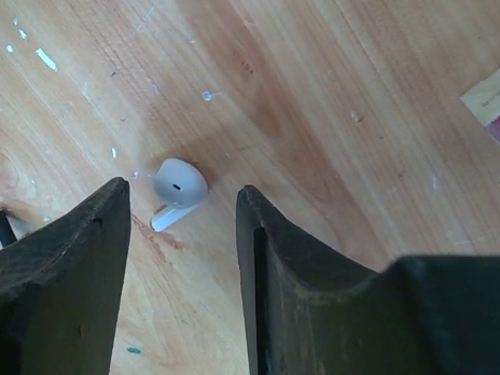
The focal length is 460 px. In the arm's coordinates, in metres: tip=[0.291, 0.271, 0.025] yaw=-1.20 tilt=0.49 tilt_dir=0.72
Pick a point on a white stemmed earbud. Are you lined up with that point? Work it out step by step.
White stemmed earbud: pixel (180, 186)
Where the gripper would land: (185, 179)
Offset right in the picture: about -0.002 m
Offset up in the picture: about -0.002 m
Picture right, in the arm's axes = (cos(yaw), sin(yaw)) = (cos(-1.20), sin(-1.20)) = (0.362, -0.932)
Picture up, in the arm's axes = (-sin(yaw), cos(yaw)) = (0.932, 0.362)
Move = offset right * picture right + offset up * picture up = -0.002 * (0.362, -0.932) + (-0.002) * (0.932, 0.362) = (-0.003, 0.001) m
Goal = tip + move = (0.291, 0.271) + (-0.003, 0.001) = (0.288, 0.272) m
Distance to move = sqrt((-0.003)^2 + 0.001^2) = 0.003 m
Lined up (within 0.02 m)? 0.003 < 0.02, so yes
